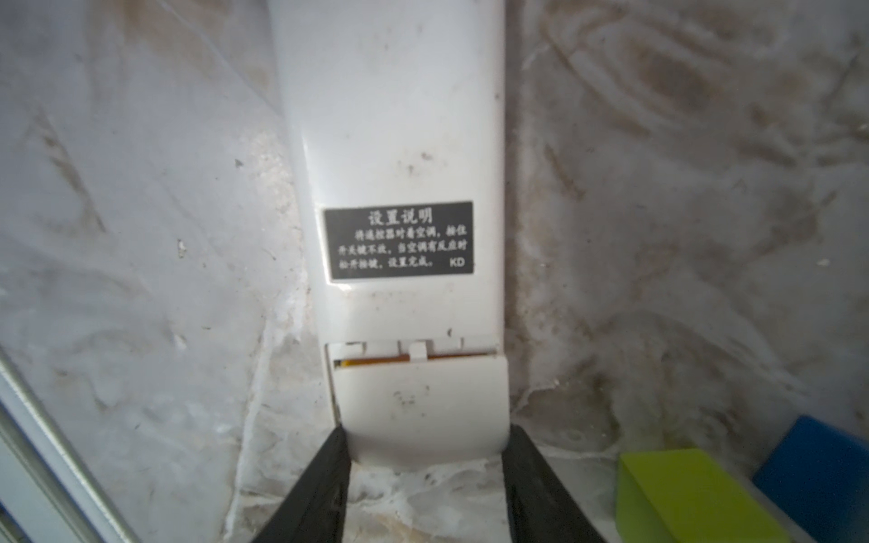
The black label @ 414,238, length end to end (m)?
Looks like 0.036 metres.
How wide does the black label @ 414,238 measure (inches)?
Somewhere near 0.6 inches.
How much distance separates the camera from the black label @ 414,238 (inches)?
I'd estimate 3.0 inches.
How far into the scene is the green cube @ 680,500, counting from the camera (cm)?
The camera is 9.2 centimetres from the green cube @ 680,500.
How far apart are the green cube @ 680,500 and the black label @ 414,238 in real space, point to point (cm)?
Close to 10.9 centimetres.
